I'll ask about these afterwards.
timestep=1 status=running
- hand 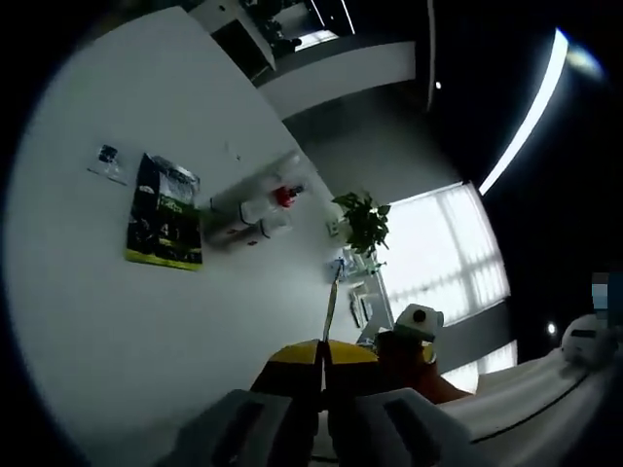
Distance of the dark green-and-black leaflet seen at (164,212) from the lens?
I'd say 20.1 centimeters.
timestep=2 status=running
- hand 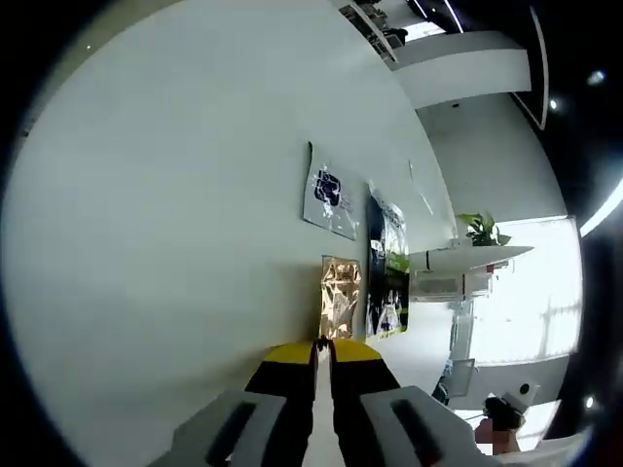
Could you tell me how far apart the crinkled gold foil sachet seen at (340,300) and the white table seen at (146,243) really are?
11.0 centimeters or so.
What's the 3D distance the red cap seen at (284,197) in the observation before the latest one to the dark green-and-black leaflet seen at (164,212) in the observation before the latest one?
About 17.3 centimeters.
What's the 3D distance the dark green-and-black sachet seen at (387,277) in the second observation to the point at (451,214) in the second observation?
~123.3 centimeters
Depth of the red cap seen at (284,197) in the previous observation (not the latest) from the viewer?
It's about 29.0 centimeters away.
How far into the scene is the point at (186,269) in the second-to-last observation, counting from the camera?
Roughly 22.1 centimeters from the viewpoint.
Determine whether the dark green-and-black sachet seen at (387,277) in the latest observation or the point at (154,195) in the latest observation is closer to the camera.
The point at (154,195) in the latest observation sits closer.
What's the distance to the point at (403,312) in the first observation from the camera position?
Looks like 32.5 centimeters.
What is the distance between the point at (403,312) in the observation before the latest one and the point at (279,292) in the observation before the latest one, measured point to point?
~26.2 centimeters
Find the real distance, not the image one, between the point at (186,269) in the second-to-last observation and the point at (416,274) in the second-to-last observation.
Around 249.3 centimeters, point to point.
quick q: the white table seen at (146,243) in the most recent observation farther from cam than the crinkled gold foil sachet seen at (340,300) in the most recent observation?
no
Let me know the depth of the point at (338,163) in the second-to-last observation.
Roughly 278.8 centimeters from the viewpoint.
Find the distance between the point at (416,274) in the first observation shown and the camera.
Close to 230.3 centimeters.
